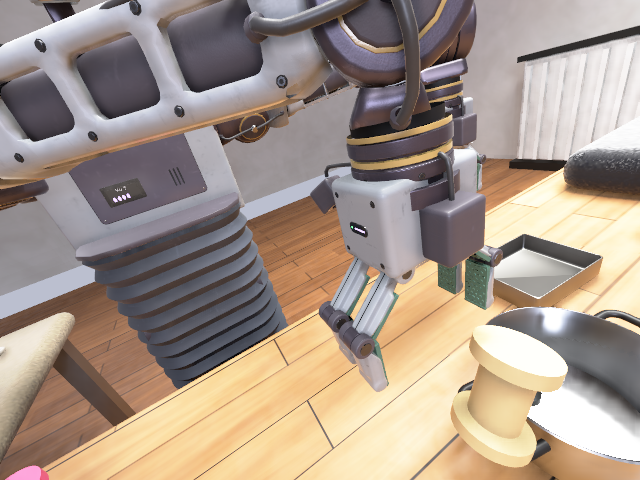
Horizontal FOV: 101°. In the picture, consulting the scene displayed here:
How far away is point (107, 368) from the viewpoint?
170.0 cm

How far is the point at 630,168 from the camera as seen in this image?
65.9 cm

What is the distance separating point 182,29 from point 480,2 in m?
4.21

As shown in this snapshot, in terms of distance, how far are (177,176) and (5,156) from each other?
0.41 m

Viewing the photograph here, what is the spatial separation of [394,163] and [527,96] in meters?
3.49

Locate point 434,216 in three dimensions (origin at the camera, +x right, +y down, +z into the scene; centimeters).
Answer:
(6.3, -1.3, 14.6)

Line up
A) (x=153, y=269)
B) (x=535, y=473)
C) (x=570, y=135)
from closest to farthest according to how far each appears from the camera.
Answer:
(x=535, y=473)
(x=153, y=269)
(x=570, y=135)

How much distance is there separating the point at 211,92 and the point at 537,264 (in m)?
0.67

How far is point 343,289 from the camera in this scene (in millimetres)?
201

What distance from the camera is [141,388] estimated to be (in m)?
1.49

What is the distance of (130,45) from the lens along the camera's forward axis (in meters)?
0.14

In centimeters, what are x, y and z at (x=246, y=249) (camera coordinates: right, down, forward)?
(-16.4, 2.1, 59.4)

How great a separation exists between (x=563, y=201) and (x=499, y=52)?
3273mm

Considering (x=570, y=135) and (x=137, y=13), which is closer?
(x=137, y=13)

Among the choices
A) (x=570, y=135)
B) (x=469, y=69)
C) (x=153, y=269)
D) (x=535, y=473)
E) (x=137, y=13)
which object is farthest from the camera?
(x=469, y=69)

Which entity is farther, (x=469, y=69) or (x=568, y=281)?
(x=469, y=69)

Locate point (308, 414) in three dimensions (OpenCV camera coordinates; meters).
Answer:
(-0.017, 0.261, 0.398)

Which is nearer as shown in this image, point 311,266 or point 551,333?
point 551,333

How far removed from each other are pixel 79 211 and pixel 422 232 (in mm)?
625

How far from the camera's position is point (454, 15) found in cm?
11.0

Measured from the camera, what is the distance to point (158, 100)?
0.15 meters

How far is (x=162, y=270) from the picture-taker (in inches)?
19.97

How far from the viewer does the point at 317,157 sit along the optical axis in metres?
4.87
